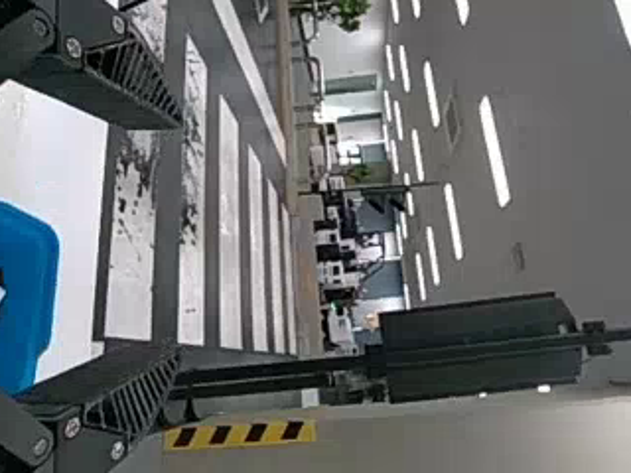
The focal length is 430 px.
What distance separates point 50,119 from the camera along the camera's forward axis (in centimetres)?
55.1

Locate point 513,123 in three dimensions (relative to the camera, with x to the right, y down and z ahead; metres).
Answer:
(1.946, -1.115, 4.099)

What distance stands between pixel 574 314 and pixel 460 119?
3.590 meters

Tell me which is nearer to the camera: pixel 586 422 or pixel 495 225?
pixel 586 422

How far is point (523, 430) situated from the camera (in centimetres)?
207.6

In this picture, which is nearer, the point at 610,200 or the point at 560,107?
the point at 610,200

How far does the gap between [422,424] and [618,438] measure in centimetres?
94.3

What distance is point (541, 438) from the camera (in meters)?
2.057

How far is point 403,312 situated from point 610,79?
207.3 centimetres

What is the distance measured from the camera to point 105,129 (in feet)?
2.205

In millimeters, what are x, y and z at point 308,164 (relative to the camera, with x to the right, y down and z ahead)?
(-129, -1452, 8646)

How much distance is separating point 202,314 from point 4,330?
2686 mm

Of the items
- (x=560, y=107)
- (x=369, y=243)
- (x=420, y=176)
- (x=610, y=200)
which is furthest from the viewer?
(x=369, y=243)

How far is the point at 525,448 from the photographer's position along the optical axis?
2.054 metres

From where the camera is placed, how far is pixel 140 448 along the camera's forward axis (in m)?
2.050

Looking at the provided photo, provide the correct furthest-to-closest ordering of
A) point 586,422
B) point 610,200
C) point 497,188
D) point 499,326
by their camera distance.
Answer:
point 497,188, point 610,200, point 586,422, point 499,326

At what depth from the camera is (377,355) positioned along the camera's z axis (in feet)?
4.999

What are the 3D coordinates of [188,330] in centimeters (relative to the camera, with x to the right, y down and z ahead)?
(-80.4, 59.5, 275.4)

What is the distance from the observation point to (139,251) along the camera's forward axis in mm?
2239

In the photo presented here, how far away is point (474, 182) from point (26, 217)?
5805mm

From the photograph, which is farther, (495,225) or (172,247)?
(495,225)

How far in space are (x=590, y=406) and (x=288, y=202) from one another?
18.426 ft

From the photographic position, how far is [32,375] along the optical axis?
1.308 feet
